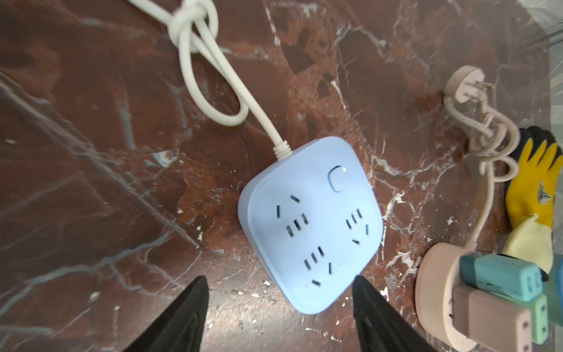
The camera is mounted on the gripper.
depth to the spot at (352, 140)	19.0 cm
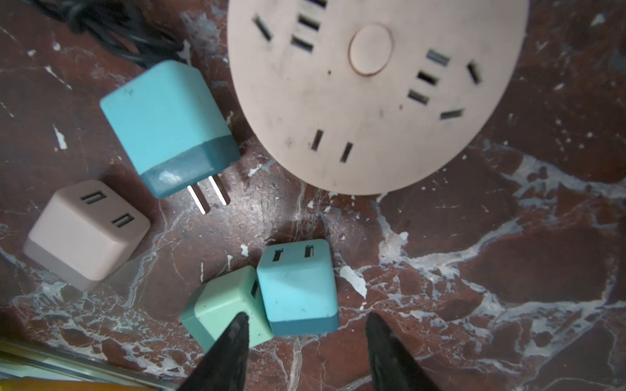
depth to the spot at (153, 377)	19.2 cm
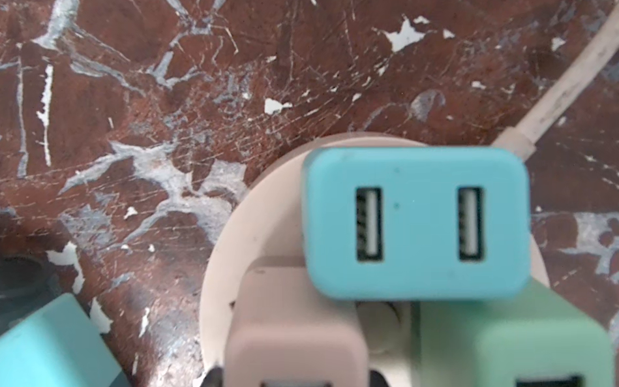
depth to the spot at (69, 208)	15.4 cm
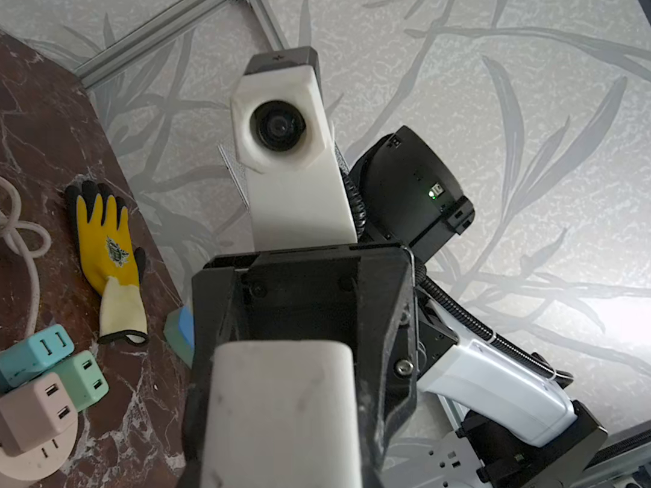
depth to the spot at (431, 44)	77.4 cm
